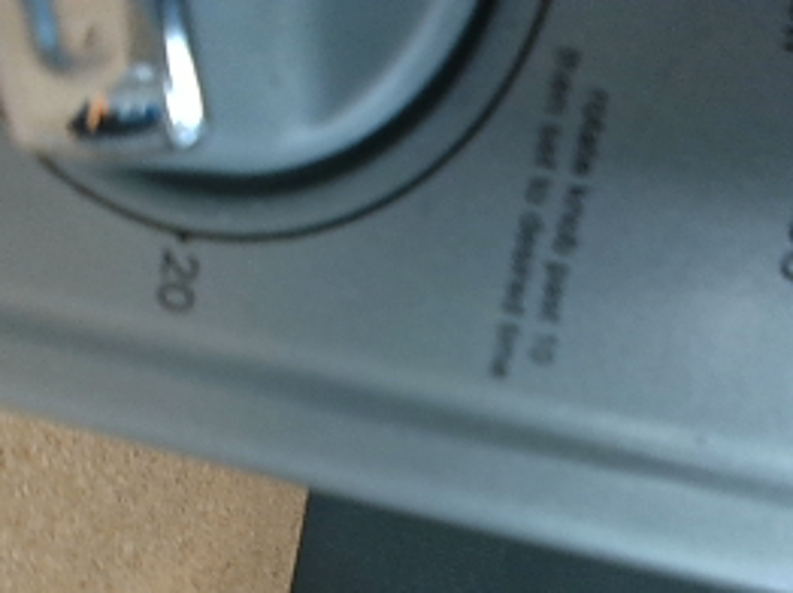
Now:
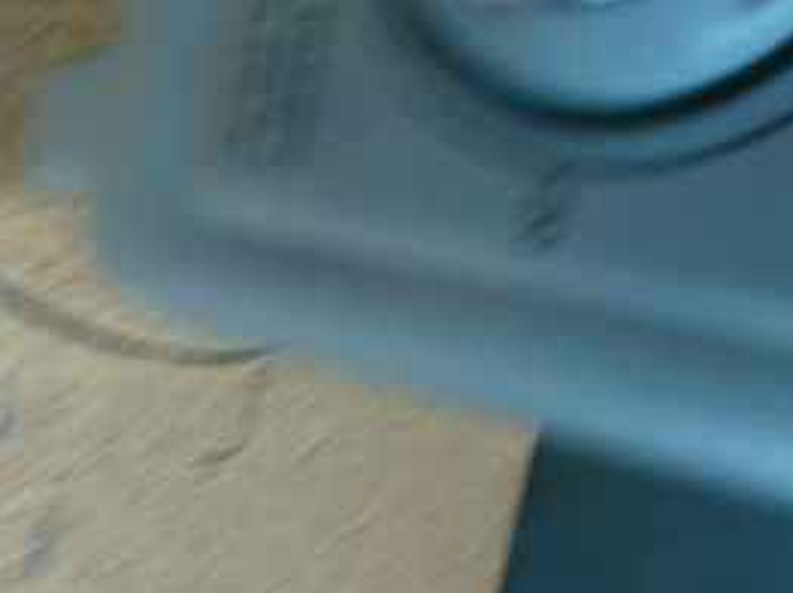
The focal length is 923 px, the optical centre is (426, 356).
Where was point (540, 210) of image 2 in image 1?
[176, 266]
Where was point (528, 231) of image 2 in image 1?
[165, 287]
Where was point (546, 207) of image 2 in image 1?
[181, 264]
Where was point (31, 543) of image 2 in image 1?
out of view
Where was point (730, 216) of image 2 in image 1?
[350, 280]
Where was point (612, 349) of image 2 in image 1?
[251, 403]
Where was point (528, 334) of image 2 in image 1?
[172, 388]
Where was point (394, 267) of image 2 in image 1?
[37, 319]
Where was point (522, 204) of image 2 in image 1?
[158, 260]
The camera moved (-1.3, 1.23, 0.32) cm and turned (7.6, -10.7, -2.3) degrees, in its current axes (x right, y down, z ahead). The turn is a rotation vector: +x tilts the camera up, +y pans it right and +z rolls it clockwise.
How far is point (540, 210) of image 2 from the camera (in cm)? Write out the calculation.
Match in image 1: (176, 266)
Lens distortion: small
Without the rotation = (176, 266) rotated by (-7.6, 10.7, 2.3) degrees = (356, 384)
Disparity in x = 356 - 540 = -184 px
Pixels from centre = 356 - 426 = -70 px
Depth = (focal length * move right - pixels from centre * move ahead) / disparity = (923 * (-1.3) - (-70) * 0.32) / (-184) = (-1199.9 - (-22.4)) / (-184) = -1177.5 / (-184) = 6.4 cm
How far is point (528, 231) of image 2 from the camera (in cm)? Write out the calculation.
Match in image 1: (165, 287)
Lens distortion: small
Without the rotation = (165, 287) rotated by (-7.6, 10.7, 2.3) degrees = (345, 404)
Disparity in x = 345 - 528 = -183 px
Pixels from centre = 345 - 426 = -81 px
Depth = (focal length * move right - pixels from centre * move ahead) / disparity = (923 * (-1.3) - (-81) * 0.32) / (-183) = (-1199.9 - (-25.92)) / (-183) = -1173.98 / (-183) = 6.4 cm
